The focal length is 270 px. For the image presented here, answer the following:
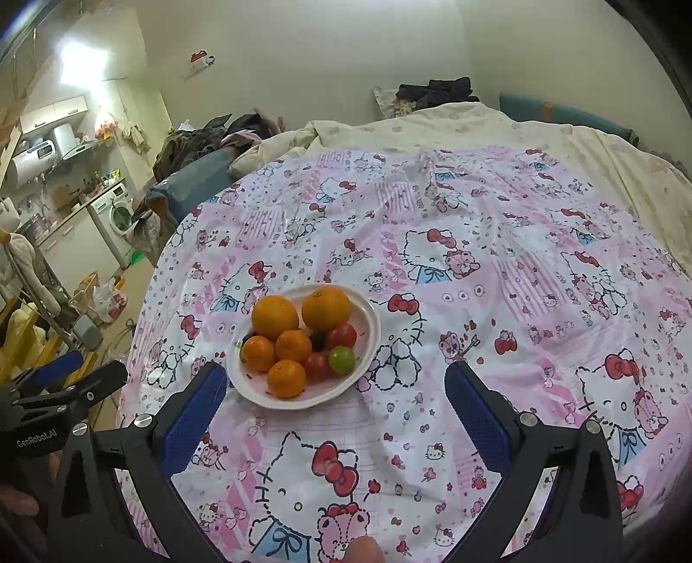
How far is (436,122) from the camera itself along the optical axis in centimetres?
100.5

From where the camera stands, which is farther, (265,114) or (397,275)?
(265,114)

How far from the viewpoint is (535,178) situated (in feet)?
1.625

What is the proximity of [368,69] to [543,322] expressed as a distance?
1648mm

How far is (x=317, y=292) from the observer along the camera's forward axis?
33.1 centimetres

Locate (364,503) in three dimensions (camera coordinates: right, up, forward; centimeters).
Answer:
(2.4, -18.0, 17.0)

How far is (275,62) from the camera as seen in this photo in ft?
3.708

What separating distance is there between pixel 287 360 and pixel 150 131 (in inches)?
139.12

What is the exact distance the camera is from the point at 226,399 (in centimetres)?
28.8

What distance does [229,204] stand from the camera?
1.996 feet

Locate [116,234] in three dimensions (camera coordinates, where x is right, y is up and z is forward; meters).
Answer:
(-2.185, 0.536, 1.953)

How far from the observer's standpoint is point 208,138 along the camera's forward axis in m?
0.813

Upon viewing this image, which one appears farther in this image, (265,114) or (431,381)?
(265,114)

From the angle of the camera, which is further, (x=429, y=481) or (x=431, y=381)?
(x=431, y=381)

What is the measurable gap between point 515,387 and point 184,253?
63.4cm

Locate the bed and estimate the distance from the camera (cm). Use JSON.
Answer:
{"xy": [498, 277], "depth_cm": 30.8}

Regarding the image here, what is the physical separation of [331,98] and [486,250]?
1.457 m

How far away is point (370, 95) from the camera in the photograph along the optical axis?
129.5 cm
